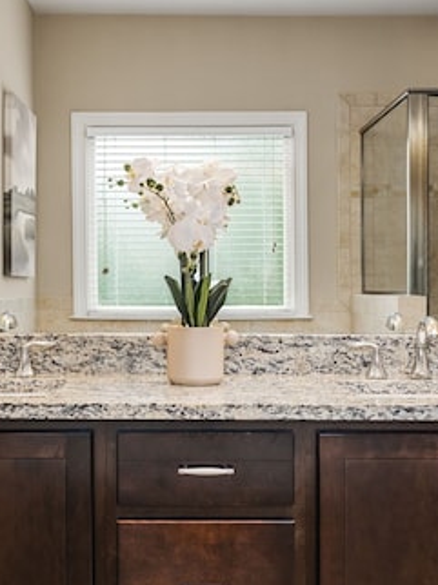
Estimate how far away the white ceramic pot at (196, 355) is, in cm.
195.6
